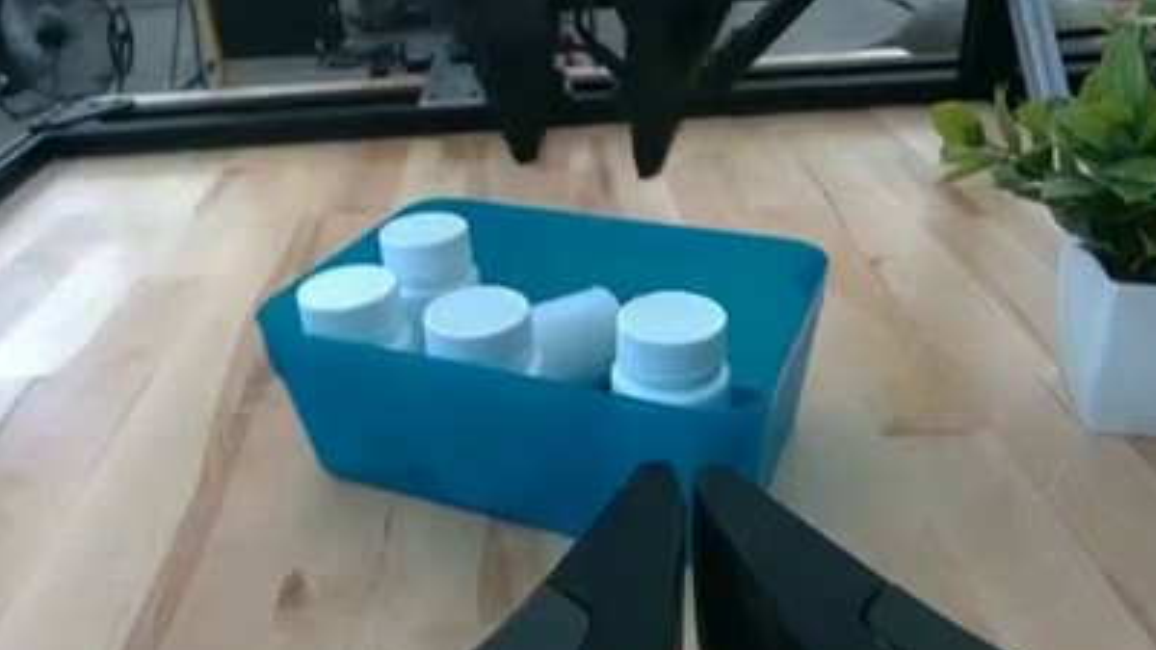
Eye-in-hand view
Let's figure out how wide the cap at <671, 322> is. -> 3.4 cm
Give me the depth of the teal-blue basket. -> 33.1 cm
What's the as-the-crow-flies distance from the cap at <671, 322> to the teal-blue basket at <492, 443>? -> 7.7 cm
